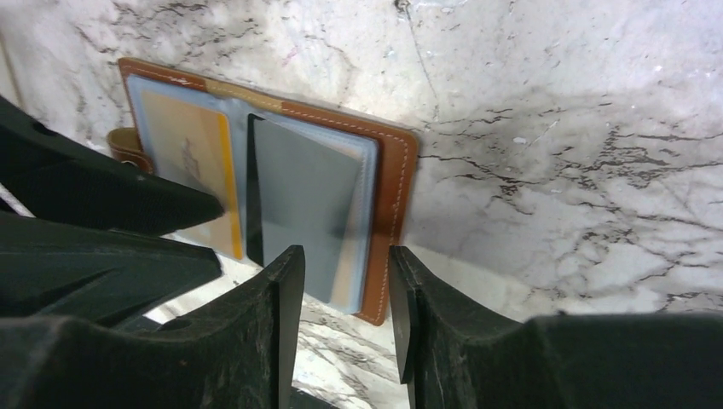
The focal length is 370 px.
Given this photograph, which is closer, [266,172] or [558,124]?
[558,124]

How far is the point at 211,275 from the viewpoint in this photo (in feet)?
0.511

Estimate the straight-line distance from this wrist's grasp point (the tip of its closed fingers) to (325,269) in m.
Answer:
0.032

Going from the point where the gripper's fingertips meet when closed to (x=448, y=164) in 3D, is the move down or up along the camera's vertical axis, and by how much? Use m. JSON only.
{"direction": "up", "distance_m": 0.034}

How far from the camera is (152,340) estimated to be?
0.140ft

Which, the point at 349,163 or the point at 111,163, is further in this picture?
the point at 111,163

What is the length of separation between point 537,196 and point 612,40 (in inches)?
1.96

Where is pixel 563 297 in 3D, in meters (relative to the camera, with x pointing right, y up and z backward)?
(0.075, -0.034, -0.138)

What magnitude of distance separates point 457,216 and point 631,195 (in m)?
0.056

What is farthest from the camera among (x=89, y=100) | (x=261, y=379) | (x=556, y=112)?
(x=89, y=100)

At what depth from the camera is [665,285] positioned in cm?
11.9

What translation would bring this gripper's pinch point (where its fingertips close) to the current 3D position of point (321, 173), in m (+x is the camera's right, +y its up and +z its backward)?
(-0.011, 0.032, -0.005)

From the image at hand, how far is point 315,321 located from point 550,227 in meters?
0.145

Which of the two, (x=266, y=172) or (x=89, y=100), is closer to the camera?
(x=266, y=172)

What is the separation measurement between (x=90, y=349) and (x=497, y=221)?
12.6 cm

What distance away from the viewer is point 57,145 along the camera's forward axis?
0.154 meters

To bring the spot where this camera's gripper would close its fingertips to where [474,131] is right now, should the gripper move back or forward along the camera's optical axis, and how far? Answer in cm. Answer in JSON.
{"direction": "back", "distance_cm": 2.5}

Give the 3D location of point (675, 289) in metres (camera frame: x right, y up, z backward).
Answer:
(0.101, -0.027, -0.118)

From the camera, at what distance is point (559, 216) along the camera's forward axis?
0.407 feet

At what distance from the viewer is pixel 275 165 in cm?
16.3

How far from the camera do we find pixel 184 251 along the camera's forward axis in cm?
14.7

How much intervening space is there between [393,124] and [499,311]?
0.089m

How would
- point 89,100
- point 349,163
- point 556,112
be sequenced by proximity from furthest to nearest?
point 89,100 > point 349,163 > point 556,112

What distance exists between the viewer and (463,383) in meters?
0.055

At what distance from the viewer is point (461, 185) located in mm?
136

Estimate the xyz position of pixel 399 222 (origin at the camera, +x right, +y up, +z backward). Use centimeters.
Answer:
(1.5, -0.7, -15.4)

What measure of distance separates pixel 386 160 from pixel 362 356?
0.130m
